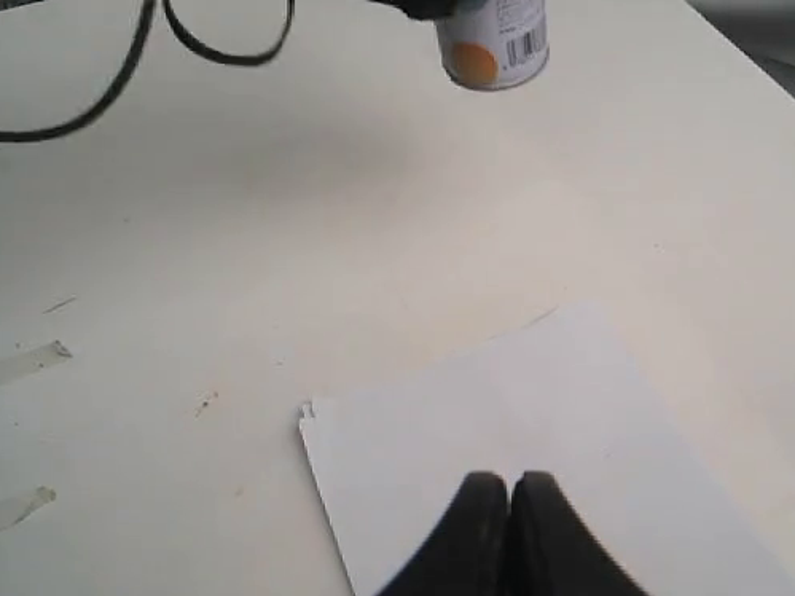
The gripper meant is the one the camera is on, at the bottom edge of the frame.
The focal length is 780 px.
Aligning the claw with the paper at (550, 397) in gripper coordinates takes 3.8 cm to the right and 13.8 cm down.
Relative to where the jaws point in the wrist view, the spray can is 8.1 cm up.
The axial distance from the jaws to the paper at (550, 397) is 37.9 cm.
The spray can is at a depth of 46.5 cm.
